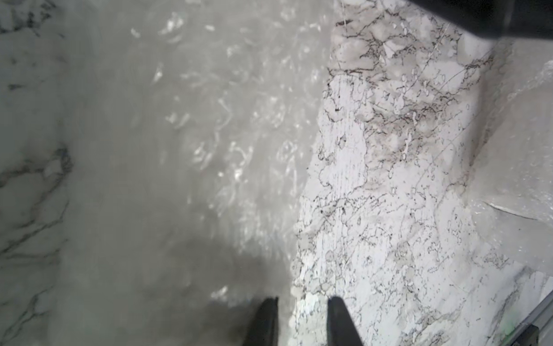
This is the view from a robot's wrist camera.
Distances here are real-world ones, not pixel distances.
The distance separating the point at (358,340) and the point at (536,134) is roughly 0.274 m.
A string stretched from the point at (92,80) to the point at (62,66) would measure 0.009 m.
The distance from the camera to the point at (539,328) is 0.503 m.
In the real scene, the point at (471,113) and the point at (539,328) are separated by 0.454 m, point to point.
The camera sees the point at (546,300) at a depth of 0.520 m.
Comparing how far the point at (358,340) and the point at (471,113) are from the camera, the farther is the point at (471,113).
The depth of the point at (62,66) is 0.098 m.
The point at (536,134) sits 0.247 m from the camera.
